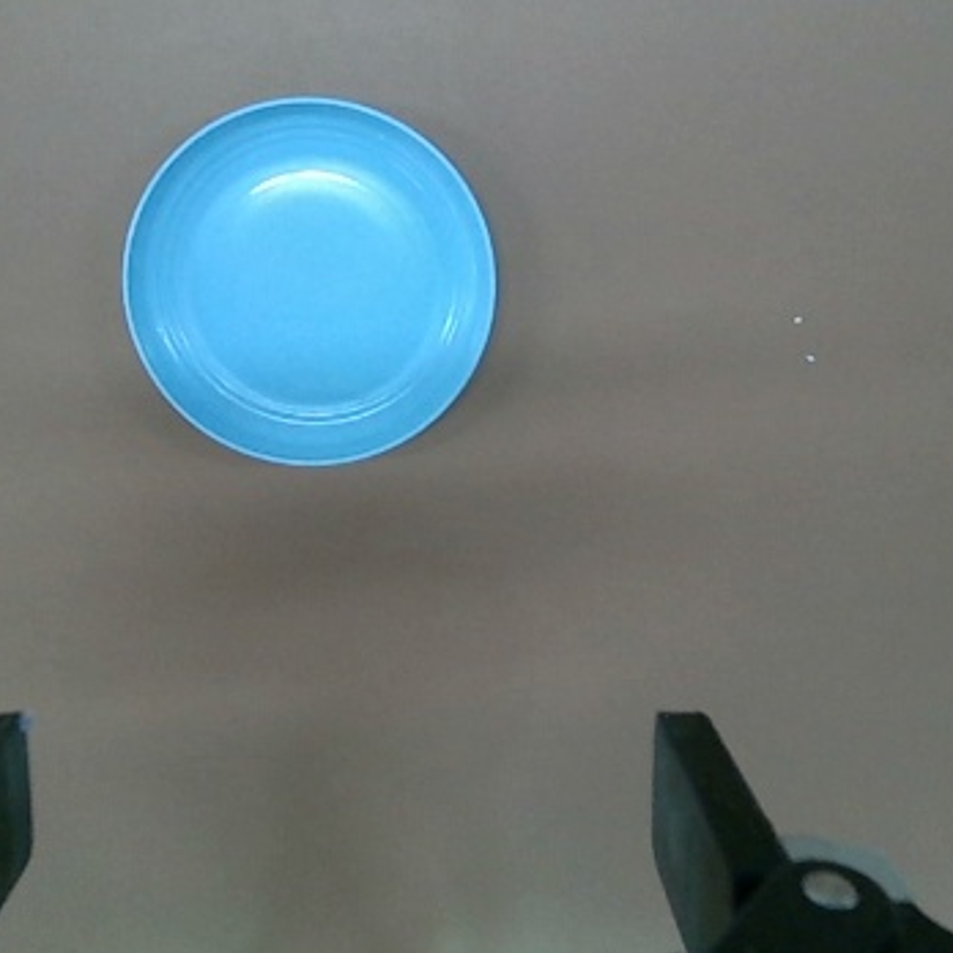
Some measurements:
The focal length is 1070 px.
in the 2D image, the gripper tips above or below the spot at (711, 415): below
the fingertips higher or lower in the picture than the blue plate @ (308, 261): lower
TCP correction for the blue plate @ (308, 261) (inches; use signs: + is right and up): [-1.8, 2.6]
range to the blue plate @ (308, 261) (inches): 22.8
